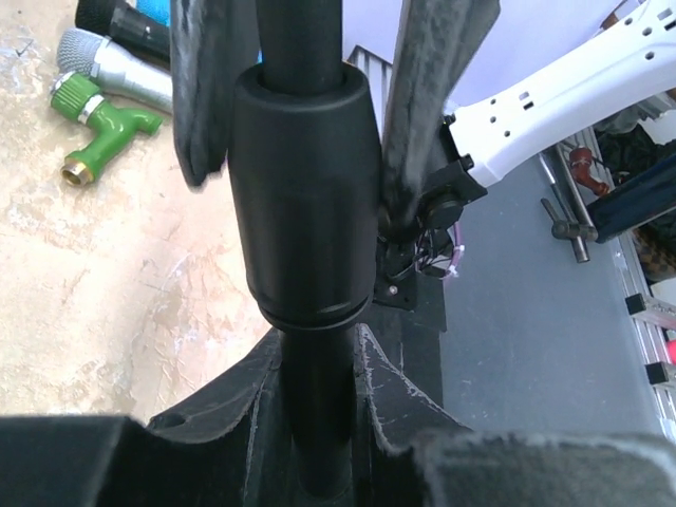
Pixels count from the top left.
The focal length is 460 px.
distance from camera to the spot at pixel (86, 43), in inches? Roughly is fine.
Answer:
16 inches
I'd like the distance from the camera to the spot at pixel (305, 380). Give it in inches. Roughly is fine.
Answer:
4 inches
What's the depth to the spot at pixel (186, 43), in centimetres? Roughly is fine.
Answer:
7 centimetres
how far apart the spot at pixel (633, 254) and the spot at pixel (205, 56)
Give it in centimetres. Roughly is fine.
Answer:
95 centimetres
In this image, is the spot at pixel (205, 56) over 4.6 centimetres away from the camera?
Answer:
yes
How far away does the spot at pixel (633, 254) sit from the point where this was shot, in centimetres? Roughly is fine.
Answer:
82 centimetres
